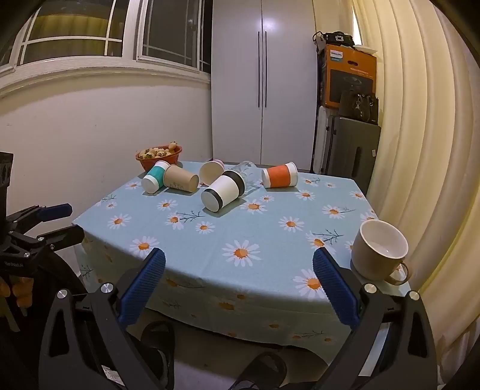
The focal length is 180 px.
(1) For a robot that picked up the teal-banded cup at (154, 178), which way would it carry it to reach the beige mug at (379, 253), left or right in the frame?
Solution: right
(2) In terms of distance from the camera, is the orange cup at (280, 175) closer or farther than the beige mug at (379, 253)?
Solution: farther
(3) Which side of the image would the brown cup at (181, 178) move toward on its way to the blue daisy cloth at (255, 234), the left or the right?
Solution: right
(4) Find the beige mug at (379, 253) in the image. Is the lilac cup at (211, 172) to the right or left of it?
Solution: left
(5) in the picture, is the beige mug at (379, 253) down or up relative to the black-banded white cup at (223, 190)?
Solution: down
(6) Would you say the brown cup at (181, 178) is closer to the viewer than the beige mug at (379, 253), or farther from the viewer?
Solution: farther
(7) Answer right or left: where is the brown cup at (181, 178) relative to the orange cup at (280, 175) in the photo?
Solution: left
